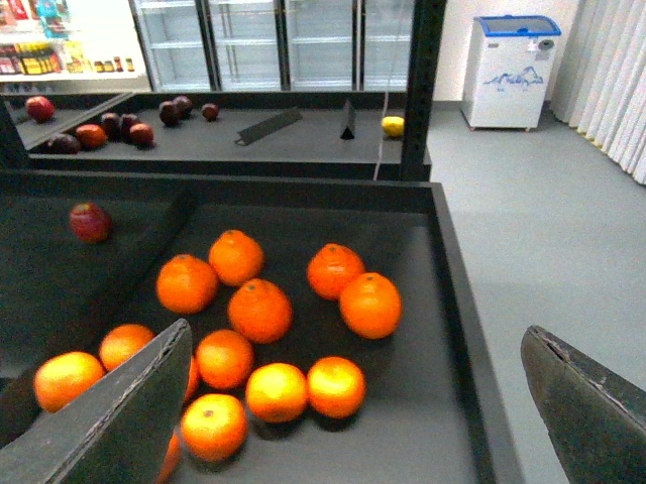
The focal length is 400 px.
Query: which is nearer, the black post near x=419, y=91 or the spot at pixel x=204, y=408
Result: the spot at pixel x=204, y=408
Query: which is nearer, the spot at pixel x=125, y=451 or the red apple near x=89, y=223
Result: the spot at pixel x=125, y=451
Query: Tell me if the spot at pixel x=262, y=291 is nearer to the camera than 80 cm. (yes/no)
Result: yes
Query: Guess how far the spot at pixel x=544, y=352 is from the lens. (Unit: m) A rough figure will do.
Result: 0.09 m
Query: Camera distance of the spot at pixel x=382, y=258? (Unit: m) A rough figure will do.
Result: 0.80 m
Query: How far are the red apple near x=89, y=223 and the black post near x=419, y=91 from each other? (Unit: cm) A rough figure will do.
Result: 75 cm
